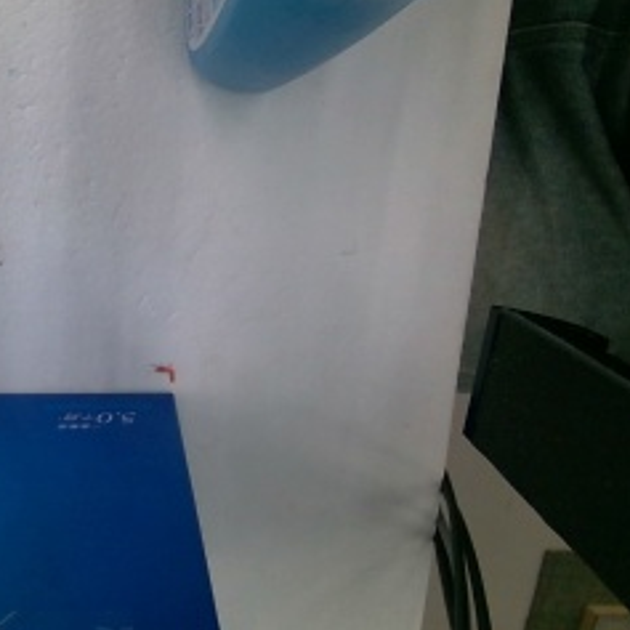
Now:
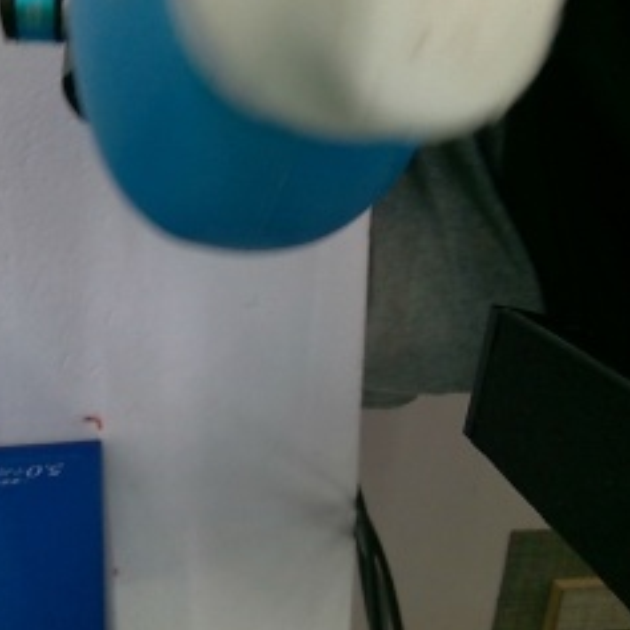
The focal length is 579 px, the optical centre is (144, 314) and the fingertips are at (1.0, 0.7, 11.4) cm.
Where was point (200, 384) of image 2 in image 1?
[285, 339]
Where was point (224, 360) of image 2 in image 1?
[313, 314]
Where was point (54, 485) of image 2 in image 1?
[126, 436]
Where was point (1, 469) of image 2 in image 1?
[68, 413]
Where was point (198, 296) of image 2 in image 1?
[291, 239]
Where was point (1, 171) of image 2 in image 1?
[90, 84]
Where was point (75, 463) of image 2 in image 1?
[147, 415]
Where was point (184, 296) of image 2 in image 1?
[277, 238]
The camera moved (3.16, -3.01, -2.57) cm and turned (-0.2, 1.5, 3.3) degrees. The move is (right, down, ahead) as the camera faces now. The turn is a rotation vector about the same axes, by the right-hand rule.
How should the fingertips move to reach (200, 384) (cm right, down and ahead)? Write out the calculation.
In image 1: (285, 339)
Lens distortion: small
With the camera's turn undone = (285, 339) rotated by (0.2, -1.5, -3.3) degrees = (270, 329)
Shift in x = 270 - 200 = 70 px
Pixels from centre = 270 - 144 = 126 px
Depth = (focal length * move right - pixels from centre * move ahead) / shift = (579 * 3.16 - 126 * (-2.57)) / 70 = (1829.64 - (-323.82)) / 70 = 2153.46 / 70 = 30.8 cm
Right of the camera = (x - centre x) * depth / focal length = (200 - 144) * 30.8 / 579 = 3.0 cm
Down from the camera = (y - centre y) * depth / focal length = (384 - 314) * 30.8 / 579 = 3.7 cm
Offset = (right, down, depth) - fingertips = (3.0, 3.7, 30.8) - (1.0, 0.7, 11.4) = (2.0, 3.0, 19.4) cm
Between the fingers? no
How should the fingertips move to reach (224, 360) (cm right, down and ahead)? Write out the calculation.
In image 1: (313, 314)
Lens distortion: small
With the camera's turn undone = (313, 314) rotated by (0.2, -1.5, -3.3) degrees = (296, 303)
Shift in x = 296 - 224 = 72 px
Pixels from centre = 296 - 144 = 152 px
Depth = (focal length * move right - pixels from centre * move ahead) / shift = (579 * 3.16 - 152 * (-2.57)) / 72 = (1829.64 - (-390.64)) / 72 = 2220.28 / 72 = 30.8 cm
Right of the camera = (x - centre x) * depth / focal length = (224 - 144) * 30.8 / 579 = 4.3 cm
Down from the camera = (y - centre y) * depth / focal length = (360 - 314) * 30.8 / 579 = 2.4 cm
Offset = (right, down, depth) - fingertips = (4.3, 2.4, 30.8) - (1.0, 0.7, 11.4) = (3.3, 1.7, 19.4) cm
Between the fingers? no
